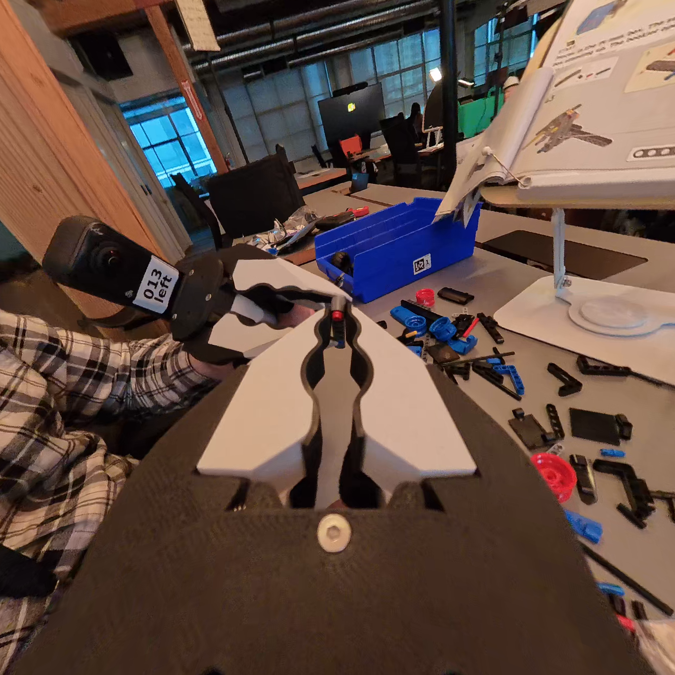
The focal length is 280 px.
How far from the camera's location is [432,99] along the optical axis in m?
2.742

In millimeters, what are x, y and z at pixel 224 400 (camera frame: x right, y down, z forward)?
(-33, 18, 81)

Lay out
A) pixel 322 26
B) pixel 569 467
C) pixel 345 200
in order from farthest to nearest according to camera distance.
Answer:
pixel 322 26 > pixel 345 200 > pixel 569 467

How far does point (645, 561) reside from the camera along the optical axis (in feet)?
0.604

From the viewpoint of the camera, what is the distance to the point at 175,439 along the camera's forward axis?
69 mm

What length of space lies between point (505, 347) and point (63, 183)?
81.0cm

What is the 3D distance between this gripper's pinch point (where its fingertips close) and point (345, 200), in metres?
1.318

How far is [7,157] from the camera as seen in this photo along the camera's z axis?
19.56 inches

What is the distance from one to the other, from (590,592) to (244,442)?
0.229ft

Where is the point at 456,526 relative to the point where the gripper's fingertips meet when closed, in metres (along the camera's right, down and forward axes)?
(0.021, 0.048, -0.102)

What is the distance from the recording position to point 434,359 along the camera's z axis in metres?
0.372

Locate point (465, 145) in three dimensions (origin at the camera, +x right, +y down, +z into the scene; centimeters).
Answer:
(21.0, -31.5, 46.5)

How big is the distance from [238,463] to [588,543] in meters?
0.267

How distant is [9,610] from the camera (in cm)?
20.4

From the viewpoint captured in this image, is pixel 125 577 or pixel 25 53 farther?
pixel 25 53

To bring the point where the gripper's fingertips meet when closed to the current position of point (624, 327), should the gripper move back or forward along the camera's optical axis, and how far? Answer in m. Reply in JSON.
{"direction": "forward", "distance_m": 0.178}

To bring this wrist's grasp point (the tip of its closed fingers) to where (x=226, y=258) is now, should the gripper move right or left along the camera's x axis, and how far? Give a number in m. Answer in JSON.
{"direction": "left", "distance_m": 0.089}

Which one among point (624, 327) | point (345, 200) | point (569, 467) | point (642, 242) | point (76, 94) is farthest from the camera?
point (76, 94)

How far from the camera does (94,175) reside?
58.1 centimetres

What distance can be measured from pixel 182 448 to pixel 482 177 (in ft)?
1.396

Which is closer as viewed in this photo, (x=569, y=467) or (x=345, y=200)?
(x=569, y=467)

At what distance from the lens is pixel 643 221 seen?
175.7cm

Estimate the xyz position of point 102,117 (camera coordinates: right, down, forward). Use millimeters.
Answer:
(-3321, -3117, 4007)

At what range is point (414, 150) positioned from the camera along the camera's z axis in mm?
2336

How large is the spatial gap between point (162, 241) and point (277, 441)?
17.918ft

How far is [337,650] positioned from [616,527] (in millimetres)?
273

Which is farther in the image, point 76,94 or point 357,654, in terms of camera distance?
point 76,94
